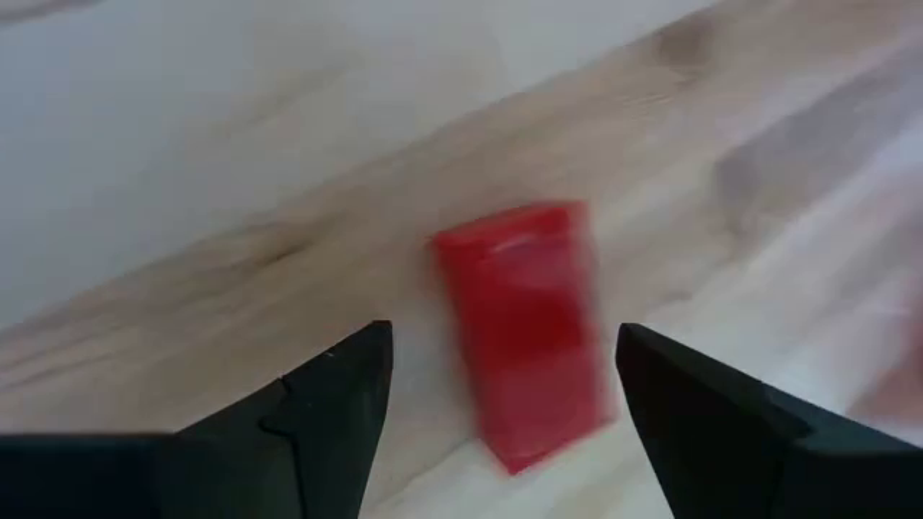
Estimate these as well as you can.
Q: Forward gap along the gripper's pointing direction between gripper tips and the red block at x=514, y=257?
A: 9 mm
